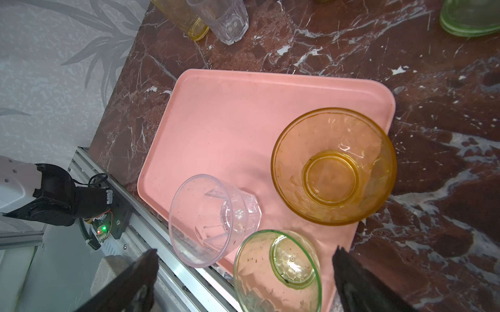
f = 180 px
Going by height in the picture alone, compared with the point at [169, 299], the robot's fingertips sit higher.
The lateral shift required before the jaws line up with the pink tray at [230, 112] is 19 mm to the left.
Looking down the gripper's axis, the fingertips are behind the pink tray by 247 mm.
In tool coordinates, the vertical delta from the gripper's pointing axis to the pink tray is 14 mm up.
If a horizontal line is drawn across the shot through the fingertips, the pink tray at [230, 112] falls above it.
